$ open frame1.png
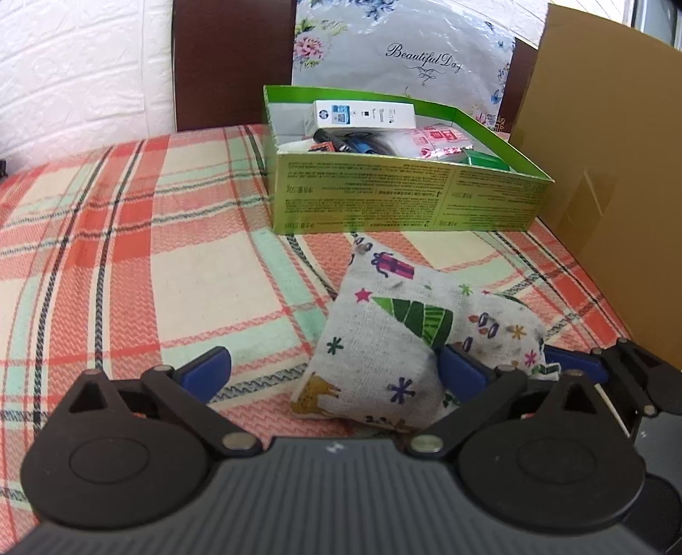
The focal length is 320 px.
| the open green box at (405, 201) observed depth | 23.2 centimeters |
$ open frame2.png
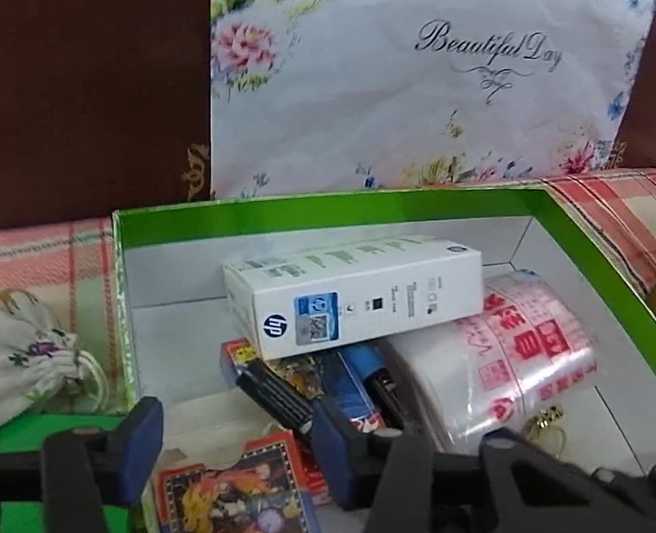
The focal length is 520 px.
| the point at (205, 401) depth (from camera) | 20.4 centimeters |
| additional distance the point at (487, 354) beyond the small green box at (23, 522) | 7.6 centimeters |
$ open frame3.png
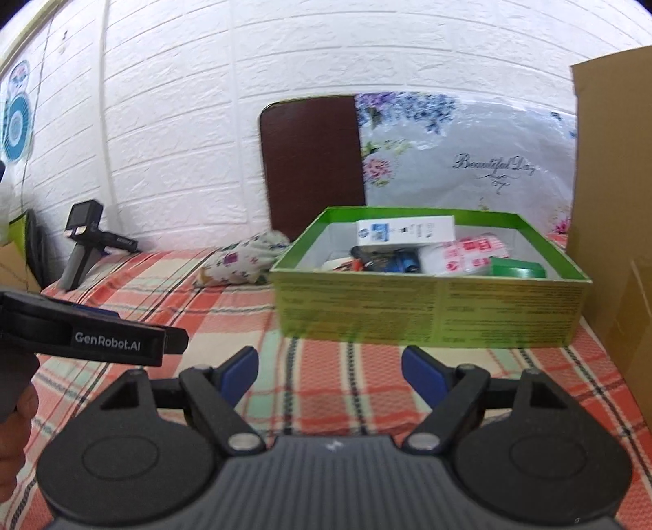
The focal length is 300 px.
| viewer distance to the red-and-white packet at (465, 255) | 28.0 centimeters |
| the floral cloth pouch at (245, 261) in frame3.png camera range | 34.2 centimeters |
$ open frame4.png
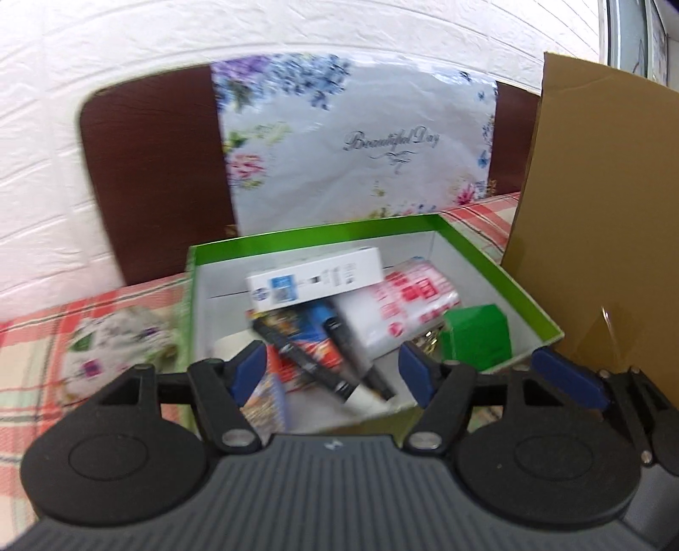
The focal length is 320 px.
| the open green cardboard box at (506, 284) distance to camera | 25.3 centimeters |
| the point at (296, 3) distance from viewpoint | 27.3 centimeters |
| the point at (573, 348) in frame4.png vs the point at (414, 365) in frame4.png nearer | the point at (414, 365) in frame4.png |
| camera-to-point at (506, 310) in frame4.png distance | 25.5 centimeters |
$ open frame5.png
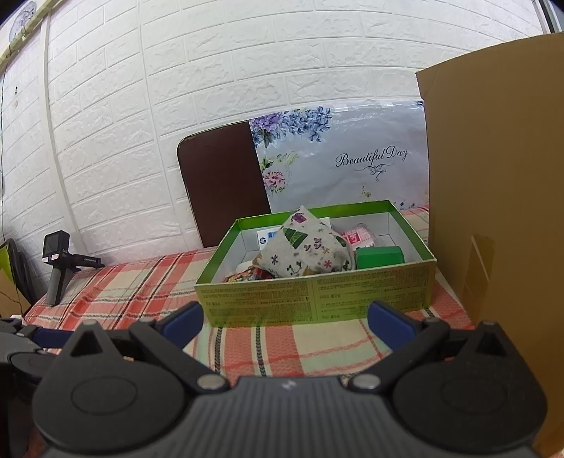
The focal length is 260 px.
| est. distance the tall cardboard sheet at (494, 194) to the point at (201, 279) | 31.6 centimeters |
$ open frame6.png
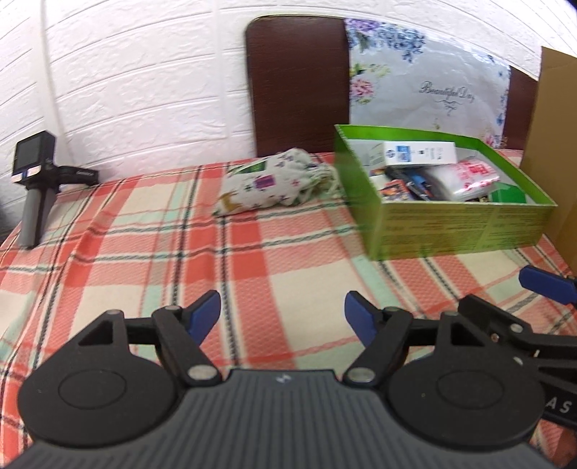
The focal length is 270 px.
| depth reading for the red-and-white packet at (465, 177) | 27.7 centimeters |
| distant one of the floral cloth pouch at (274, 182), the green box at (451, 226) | the floral cloth pouch |
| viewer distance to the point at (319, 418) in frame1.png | 13.6 centimeters |
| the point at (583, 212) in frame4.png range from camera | 19.2 centimeters |
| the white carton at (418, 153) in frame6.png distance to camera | 30.3 centimeters |
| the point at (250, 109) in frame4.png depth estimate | 30.7 centimeters |
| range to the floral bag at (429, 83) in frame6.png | 40.1 centimeters |
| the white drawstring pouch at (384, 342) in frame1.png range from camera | 13.4 centimeters |
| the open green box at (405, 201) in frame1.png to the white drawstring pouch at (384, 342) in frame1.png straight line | 13.4 centimeters |
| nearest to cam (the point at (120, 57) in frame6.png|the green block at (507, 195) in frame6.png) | the green block at (507, 195) in frame6.png |
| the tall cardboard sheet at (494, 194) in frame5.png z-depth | 16.8 centimeters |
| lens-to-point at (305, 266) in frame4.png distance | 25.4 centimeters |
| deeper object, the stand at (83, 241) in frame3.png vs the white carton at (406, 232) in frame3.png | the stand |
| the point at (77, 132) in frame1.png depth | 31.5 centimeters |
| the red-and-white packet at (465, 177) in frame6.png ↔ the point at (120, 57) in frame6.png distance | 53.7 centimeters |
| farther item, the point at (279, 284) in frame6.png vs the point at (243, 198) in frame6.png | the point at (243, 198) in frame6.png |
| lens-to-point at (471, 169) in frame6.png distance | 28.0 centimeters |
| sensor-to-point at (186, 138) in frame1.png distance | 36.1 centimeters |
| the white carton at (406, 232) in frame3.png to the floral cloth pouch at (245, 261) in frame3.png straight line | 18.7 centimeters |
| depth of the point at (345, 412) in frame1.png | 13.1 centimeters |
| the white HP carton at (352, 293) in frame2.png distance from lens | 22.2 centimeters |
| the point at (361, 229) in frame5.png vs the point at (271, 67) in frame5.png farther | the point at (271, 67) in frame5.png |
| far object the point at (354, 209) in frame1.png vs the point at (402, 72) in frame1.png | the point at (402, 72) in frame1.png |
